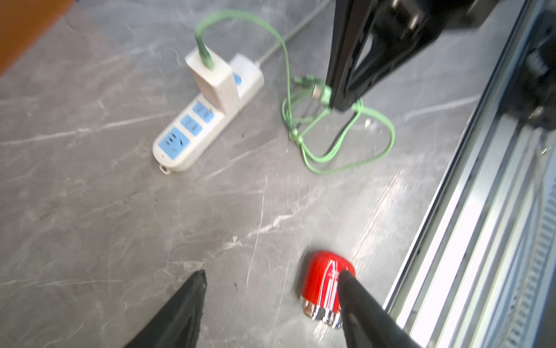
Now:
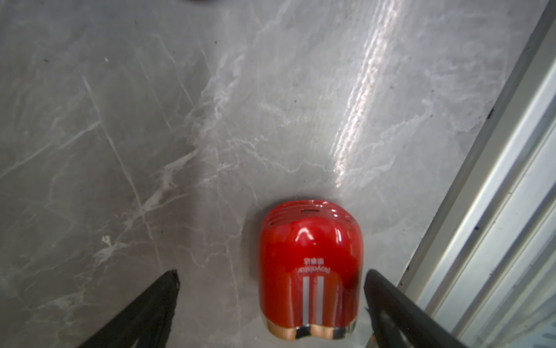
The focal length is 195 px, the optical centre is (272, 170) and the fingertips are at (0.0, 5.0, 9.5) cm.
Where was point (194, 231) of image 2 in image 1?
[276, 250]
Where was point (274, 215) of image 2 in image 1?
[319, 253]
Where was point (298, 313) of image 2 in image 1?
[323, 297]
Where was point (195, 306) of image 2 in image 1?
[255, 298]
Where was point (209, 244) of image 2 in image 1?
[280, 261]
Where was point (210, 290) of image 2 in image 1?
[269, 290]
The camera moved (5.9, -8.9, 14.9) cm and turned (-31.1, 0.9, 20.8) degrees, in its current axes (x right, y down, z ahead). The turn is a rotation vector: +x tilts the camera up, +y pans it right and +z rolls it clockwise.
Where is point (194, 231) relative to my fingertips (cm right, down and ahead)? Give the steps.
Same point in image 1: (276, 250)
Lens distortion: small
Without the rotation = (276, 250) rotated by (31.1, -0.9, -20.8) degrees = (281, 136)
Shift in y = 136 - 231 = -95 px
Pixels from centre = 136 - 170 = -34 px
Depth = (focal length × move down - pixels from centre × move ahead) / shift = (195 × (-8.9) - (-34) × 14.9) / (-95) = (-1735.5 - (-506.6)) / (-95) = -1228.9 / (-95) = 12.9 cm
Right of the camera ≈ -5.1 cm
Down from the camera ≈ 3.7 cm
From the fingertips = (right, down, depth) - fingertips = (-5.1, 3.7, 12.9) - (0.0, 5.0, 9.5) = (-5.1, -1.3, 3.4) cm
Would closing now pinch that exact spot? no
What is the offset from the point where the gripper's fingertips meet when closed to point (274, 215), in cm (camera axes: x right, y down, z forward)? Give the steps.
Same point in image 1: (319, 253)
Lens distortion: small, but non-square pixels can throw off triangulation
Depth ≈ 10.3 cm
Right of the camera ≈ 0.1 cm
Down from the camera ≈ 2.2 cm
From the fingertips = (right, down, depth) - fingertips = (0.1, 2.2, 10.3) - (0.0, 5.0, 9.5) = (0.1, -2.8, 0.8) cm
Would closing now pinch that exact spot? no
